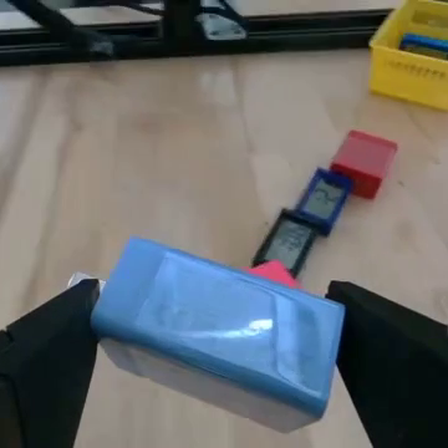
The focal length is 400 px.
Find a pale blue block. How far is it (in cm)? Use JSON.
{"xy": [213, 325], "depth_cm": 8.8}
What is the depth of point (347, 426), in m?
0.239
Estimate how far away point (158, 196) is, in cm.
37.3
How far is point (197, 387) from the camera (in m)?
0.100
